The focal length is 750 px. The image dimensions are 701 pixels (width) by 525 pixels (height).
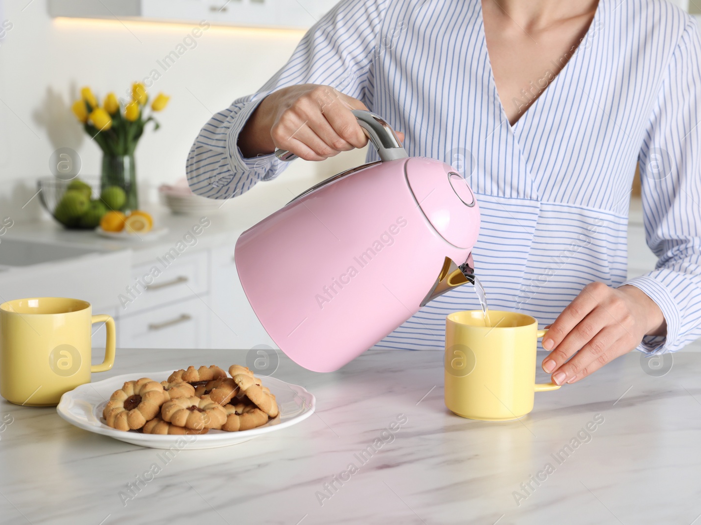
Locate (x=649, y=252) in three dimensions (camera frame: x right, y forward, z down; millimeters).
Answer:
(987, 2459, -34)

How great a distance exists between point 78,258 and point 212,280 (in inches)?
21.5

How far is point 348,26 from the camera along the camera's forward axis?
106 cm

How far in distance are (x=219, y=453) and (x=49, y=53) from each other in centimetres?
192

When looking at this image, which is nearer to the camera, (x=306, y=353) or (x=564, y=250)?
(x=306, y=353)

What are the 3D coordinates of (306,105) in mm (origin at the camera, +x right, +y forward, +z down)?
(-42, 718, -151)

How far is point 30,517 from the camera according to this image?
516 millimetres

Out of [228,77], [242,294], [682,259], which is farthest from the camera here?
[228,77]

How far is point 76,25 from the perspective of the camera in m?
2.28

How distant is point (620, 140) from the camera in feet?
3.34

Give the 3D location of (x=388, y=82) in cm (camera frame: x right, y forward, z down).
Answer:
(5, 107, -26)

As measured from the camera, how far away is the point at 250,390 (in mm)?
653

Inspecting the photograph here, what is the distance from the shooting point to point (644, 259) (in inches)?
97.7

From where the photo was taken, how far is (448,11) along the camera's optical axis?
1055mm

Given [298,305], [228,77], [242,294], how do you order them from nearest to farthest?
[298,305], [242,294], [228,77]

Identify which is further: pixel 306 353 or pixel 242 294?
pixel 242 294

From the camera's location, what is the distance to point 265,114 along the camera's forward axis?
839 mm

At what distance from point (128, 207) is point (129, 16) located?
0.57m

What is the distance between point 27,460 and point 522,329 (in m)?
0.44

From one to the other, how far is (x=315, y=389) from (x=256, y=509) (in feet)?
0.89

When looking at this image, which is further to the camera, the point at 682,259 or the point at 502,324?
the point at 682,259

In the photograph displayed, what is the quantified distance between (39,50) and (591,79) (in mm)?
1732

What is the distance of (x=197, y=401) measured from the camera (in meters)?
0.65
